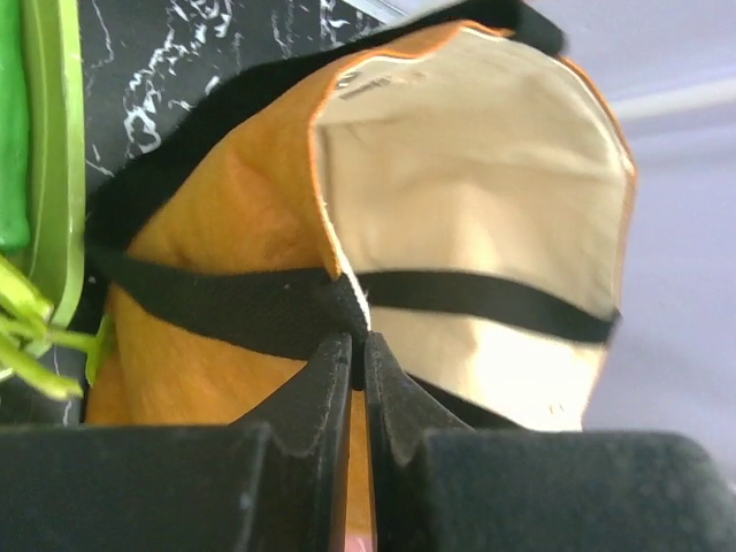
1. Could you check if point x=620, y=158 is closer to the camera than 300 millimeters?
yes
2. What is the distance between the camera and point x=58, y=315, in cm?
Around 26.3 centimeters.
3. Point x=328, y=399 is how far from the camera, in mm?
It's roughly 90 millimeters from the lens.
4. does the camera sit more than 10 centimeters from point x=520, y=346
yes
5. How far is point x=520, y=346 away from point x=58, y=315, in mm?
245 millimeters or so.
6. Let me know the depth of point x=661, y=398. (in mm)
The depth is 620 millimeters.
